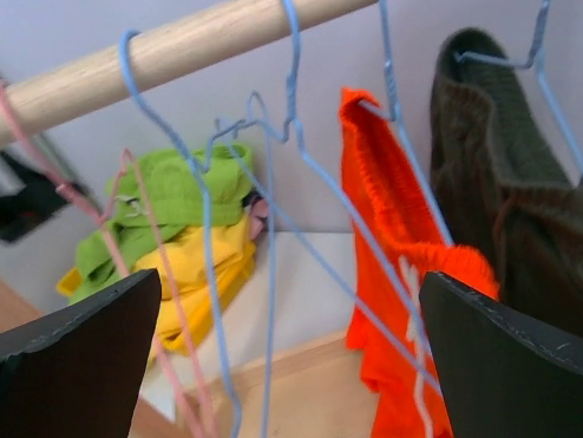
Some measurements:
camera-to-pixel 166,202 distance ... 833 millimeters.
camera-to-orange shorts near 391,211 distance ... 334 millimeters.
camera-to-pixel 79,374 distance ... 92 millimeters.
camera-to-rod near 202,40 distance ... 235 millimeters.
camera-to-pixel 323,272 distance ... 854 millimeters.
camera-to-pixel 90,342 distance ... 98 millimeters.
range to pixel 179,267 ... 752 millimeters.
